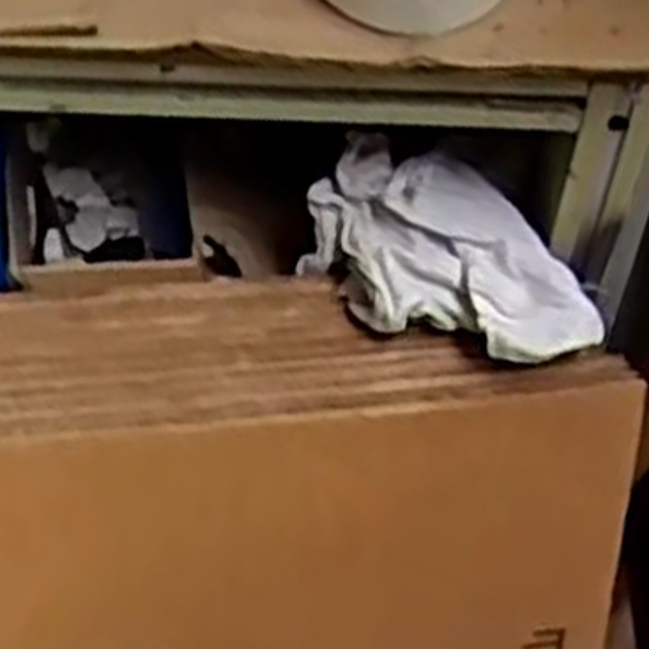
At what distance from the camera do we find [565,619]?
0.756 m

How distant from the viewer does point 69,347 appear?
0.664 metres

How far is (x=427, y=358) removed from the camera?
0.673 m

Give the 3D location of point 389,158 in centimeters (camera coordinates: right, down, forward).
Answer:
(3.4, -8.6, 68.3)

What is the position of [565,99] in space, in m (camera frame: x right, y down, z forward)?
(0.111, -0.103, 0.607)

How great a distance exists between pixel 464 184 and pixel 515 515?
18.0 cm

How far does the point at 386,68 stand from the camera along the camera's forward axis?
57.5 cm

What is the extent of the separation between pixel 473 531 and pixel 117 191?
11.13 inches

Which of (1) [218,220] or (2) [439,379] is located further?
(1) [218,220]

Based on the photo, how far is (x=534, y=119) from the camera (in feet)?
2.017

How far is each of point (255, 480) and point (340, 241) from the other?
0.131 m

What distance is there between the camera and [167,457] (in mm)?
644

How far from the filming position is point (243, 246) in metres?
0.727

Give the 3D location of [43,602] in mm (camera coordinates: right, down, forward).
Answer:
(-146, 145, 684)

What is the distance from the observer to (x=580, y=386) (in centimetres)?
67.3

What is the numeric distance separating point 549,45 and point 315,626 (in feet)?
1.142

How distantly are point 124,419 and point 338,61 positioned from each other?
202 mm

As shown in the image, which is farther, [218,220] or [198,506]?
[218,220]

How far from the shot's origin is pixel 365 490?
0.682 meters
